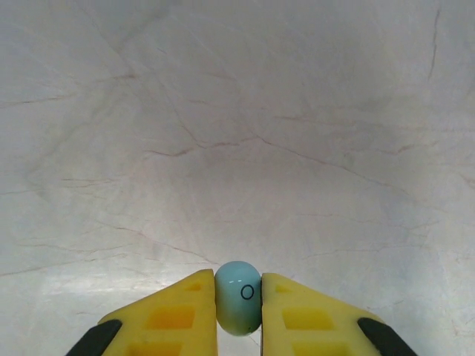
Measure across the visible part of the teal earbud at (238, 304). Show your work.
Physical span ≈ 2.0 cm
Edge pixels: (238, 261), (238, 335)
Span in pixels = 335 − 261 = 74 px
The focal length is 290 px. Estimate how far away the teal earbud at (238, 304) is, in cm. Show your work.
Depth = focal length × physical span ÷ span in pixels = 290 × 2.0 ÷ 74 = 7.8 cm
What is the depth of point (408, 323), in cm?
19.4
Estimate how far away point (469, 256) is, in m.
0.192
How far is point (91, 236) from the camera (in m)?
0.178
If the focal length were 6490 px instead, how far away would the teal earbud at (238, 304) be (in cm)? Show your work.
Depth = focal length × physical span ÷ span in pixels = 6490 × 2.0 ÷ 74 = 175.4 cm
